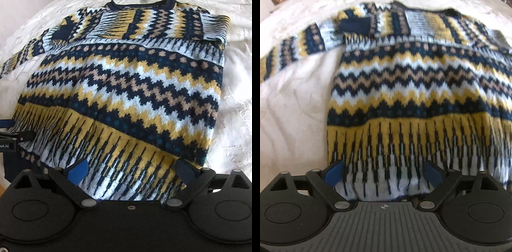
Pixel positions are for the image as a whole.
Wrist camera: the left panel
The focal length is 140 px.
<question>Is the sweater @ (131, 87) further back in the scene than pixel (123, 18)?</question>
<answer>no</answer>
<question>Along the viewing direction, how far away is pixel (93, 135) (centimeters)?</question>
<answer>Approximately 17.2 centimeters.</answer>
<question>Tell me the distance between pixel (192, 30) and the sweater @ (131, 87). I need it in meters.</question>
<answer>Straight line: 0.161 meters.</answer>
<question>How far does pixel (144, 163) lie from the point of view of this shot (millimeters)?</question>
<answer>It's 148 millimeters away.</answer>
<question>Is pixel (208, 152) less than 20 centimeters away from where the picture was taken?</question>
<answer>yes</answer>
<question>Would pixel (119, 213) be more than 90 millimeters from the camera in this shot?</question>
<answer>no</answer>
